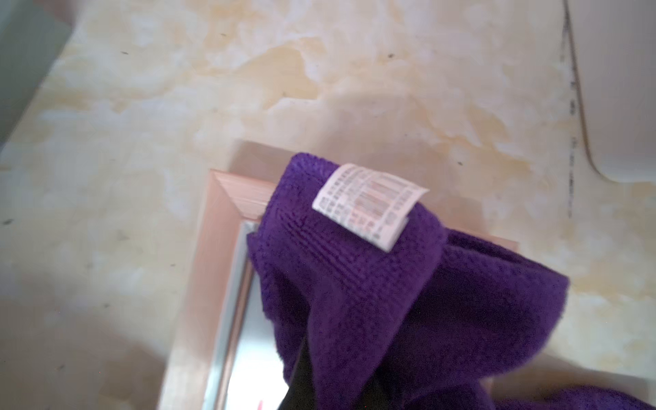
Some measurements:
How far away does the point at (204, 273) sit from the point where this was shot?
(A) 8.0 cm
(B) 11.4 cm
(B) 11.4 cm
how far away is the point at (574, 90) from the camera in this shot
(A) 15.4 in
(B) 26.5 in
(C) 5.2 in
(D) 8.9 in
(C) 5.2 in
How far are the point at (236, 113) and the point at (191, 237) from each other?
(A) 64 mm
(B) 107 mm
(A) 64 mm
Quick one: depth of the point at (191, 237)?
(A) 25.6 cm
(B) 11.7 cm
(B) 11.7 cm
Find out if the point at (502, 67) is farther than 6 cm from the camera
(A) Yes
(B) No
(A) Yes
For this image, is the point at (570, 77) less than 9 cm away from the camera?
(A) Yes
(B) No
(B) No
